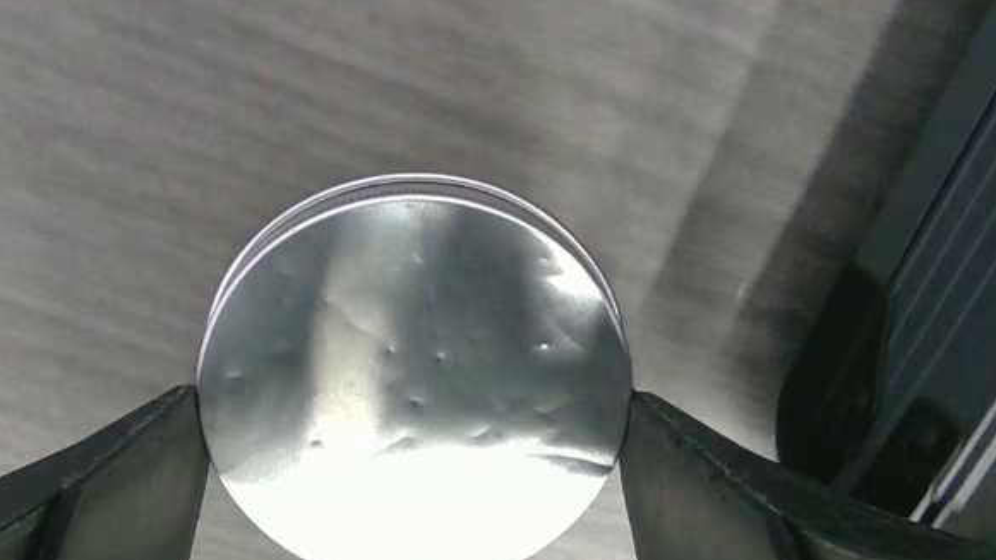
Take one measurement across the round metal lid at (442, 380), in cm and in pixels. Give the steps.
Actual size ~ 8.1 cm
Endpoints: (198, 380), (630, 380)
Apparent size = 630 - 198 = 432 px
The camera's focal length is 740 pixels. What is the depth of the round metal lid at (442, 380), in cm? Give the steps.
Depth = focal length * actual size / apparent size = 740 * 8.1 / 432 = 13.9 cm
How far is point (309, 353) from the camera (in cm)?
13.5
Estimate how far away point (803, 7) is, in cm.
12.7
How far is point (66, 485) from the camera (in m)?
0.094
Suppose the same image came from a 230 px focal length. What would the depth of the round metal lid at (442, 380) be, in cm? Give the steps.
Depth = focal length * actual size / apparent size = 230 * 8.1 / 432 = 4.3 cm
